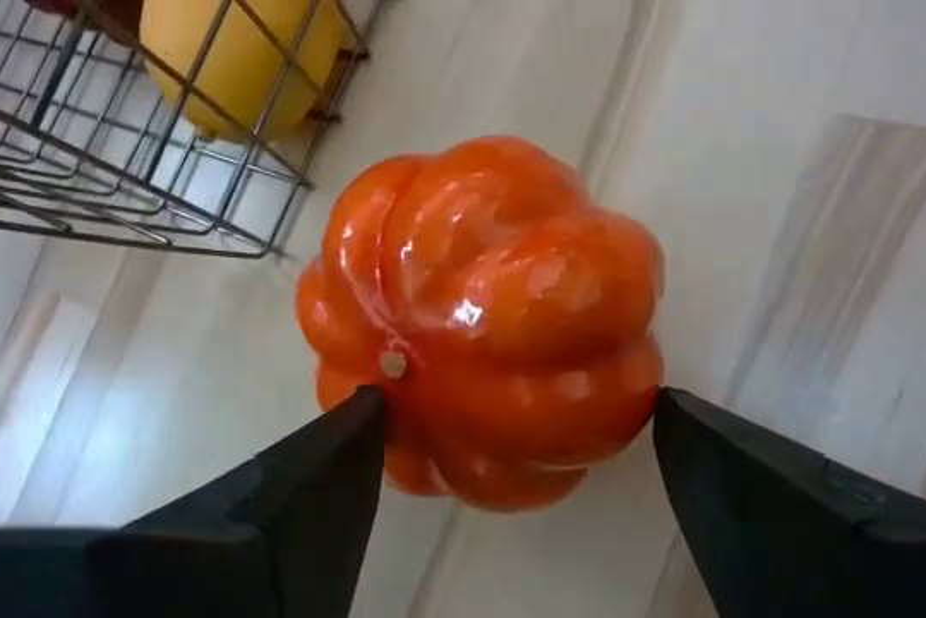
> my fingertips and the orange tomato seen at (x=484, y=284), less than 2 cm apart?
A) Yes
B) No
B
